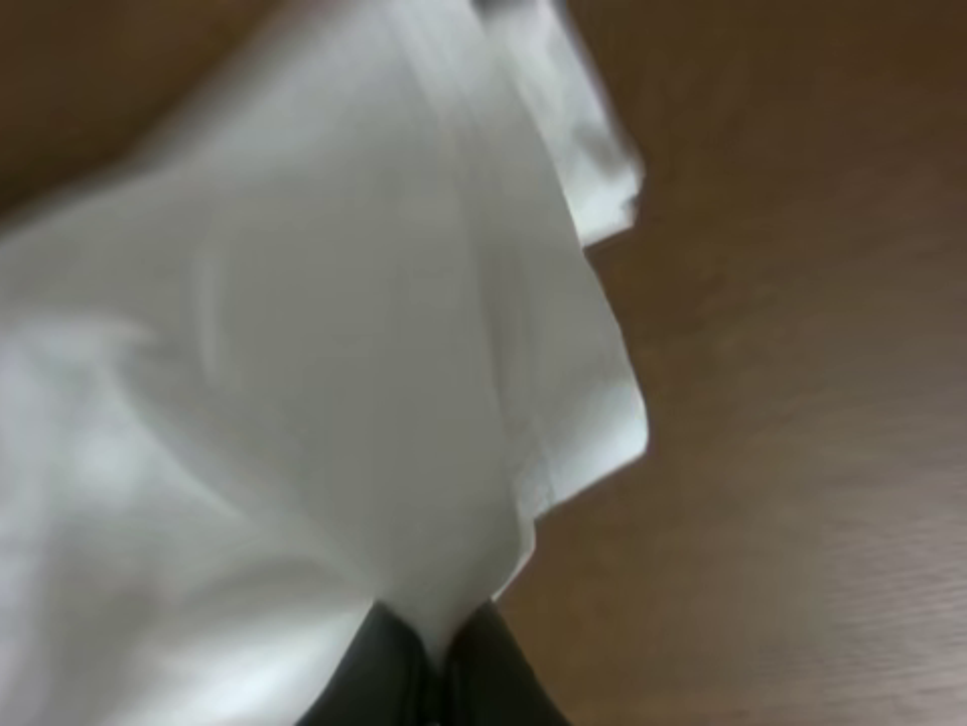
[INFO] approach-axis distance from the gripper tips to the cloth at column 216, row 416: 125 mm.
[INFO] the cloth at column 216, row 416 L/R of the fingertips: Left.
